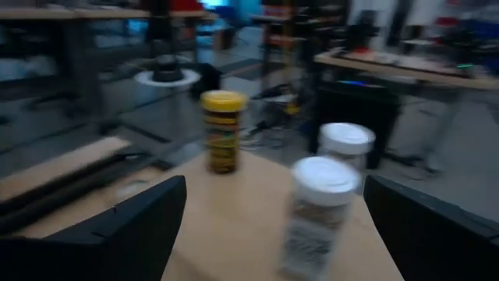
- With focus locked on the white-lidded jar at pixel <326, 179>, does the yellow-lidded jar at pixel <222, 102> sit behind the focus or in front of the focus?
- behind the focus
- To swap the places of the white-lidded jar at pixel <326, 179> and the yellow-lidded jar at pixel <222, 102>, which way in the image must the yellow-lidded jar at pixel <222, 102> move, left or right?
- right
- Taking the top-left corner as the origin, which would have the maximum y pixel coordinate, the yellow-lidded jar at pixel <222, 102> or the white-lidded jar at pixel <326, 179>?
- the white-lidded jar
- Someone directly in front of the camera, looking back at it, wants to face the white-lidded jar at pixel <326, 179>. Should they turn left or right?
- left
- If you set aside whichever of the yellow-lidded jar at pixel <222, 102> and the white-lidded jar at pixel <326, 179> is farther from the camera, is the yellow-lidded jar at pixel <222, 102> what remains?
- no
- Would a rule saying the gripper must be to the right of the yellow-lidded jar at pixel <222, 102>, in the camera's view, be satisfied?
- yes
